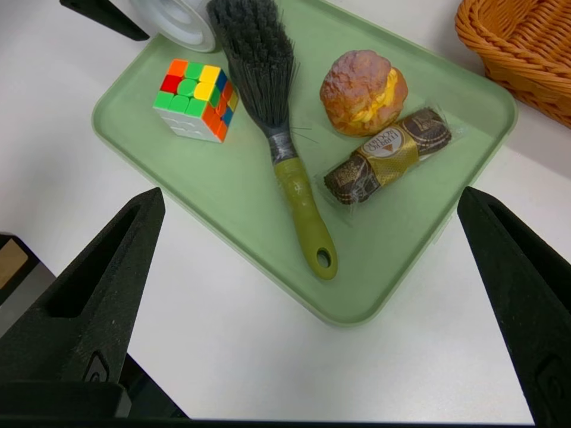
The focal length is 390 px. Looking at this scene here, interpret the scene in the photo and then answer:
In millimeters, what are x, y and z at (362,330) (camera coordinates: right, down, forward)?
(65, 100, 329)

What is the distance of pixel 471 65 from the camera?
0.381m

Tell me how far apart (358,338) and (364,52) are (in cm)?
24.9

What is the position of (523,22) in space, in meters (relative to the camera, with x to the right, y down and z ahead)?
(0.226, -0.182, 0.370)

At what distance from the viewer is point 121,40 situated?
1.562 ft

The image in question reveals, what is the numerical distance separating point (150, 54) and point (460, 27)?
1.103 ft

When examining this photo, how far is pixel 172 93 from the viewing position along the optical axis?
366mm

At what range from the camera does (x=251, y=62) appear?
32.6 cm

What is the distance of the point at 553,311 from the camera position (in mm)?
73

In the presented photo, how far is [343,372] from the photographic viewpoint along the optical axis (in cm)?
32.3

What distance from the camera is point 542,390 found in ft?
0.250

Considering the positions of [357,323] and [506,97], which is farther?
[506,97]

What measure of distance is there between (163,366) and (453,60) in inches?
15.98

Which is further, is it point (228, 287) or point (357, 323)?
point (228, 287)

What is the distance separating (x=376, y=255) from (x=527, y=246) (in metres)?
0.257

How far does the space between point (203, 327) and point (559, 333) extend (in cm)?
32.1

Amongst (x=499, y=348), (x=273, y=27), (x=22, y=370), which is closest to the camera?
(x=22, y=370)

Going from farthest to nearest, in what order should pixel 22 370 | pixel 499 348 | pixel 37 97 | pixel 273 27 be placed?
1. pixel 37 97
2. pixel 273 27
3. pixel 499 348
4. pixel 22 370

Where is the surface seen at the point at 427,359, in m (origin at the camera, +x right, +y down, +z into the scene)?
(0.115, 0.119, 0.314)

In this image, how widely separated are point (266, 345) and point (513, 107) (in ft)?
1.006

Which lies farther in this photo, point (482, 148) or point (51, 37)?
point (51, 37)

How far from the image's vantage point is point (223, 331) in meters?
0.350

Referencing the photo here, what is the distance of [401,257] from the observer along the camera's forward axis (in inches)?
13.35
